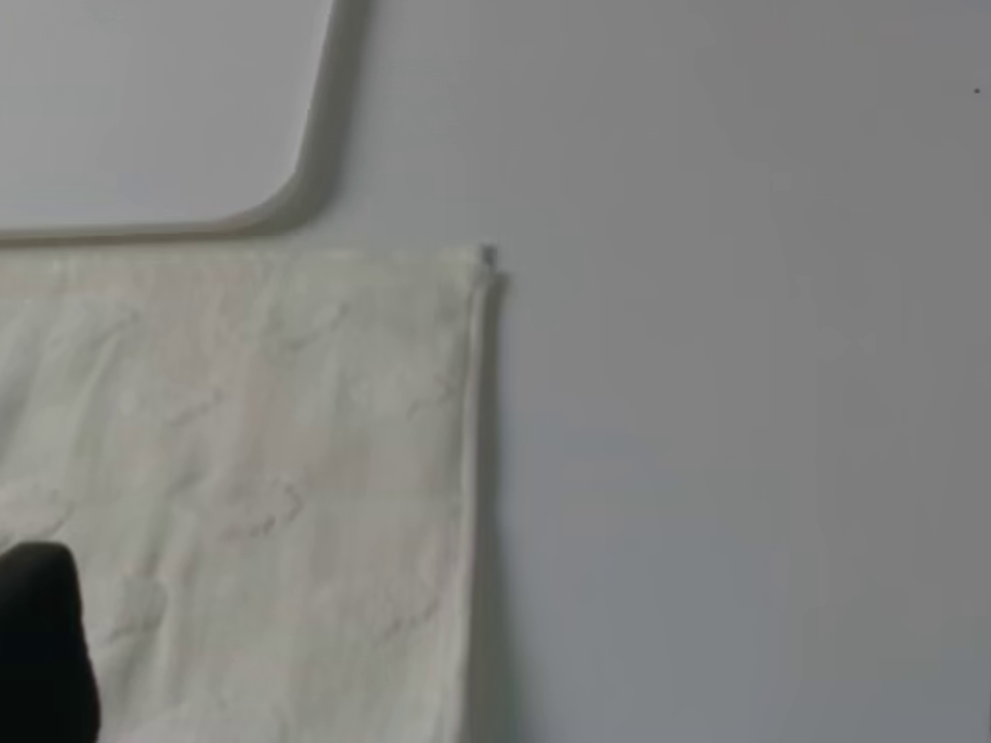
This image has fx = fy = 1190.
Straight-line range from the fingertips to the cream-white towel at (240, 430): 14.0 in.
